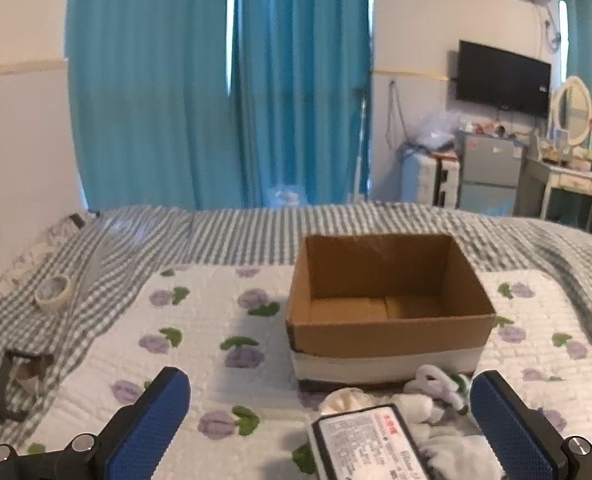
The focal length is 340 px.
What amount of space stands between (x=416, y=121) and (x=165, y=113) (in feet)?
5.173

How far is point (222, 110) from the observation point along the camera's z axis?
80.08 inches

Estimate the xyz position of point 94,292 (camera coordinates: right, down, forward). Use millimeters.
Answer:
(-343, 79, 499)

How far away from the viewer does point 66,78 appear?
72.7cm

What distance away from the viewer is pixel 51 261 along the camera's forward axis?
0.654m

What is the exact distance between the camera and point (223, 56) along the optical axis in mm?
1961

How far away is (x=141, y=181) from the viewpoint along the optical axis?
4.187 feet

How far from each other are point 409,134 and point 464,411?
2144mm

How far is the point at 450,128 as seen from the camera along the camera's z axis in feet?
6.050

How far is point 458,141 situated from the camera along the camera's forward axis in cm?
180.5

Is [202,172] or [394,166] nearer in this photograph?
[202,172]

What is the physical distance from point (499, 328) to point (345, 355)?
264 mm

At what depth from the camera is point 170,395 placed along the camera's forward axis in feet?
0.300

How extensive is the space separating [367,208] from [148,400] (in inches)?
28.99

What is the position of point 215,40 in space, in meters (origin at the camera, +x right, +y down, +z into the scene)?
(-0.508, -1.220, 1.778)

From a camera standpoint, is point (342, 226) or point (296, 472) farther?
point (342, 226)

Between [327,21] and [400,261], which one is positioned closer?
[400,261]

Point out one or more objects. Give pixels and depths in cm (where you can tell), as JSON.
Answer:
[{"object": "wrapped tissue pack", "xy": [376, 472], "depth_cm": 20.4}, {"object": "black folding stand", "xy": [9, 390]}, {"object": "blue cuff", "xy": [463, 461], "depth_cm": 19.7}, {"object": "open cardboard box", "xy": [387, 309], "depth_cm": 48.1}, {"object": "tape roll", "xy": [53, 291], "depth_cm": 58.0}]
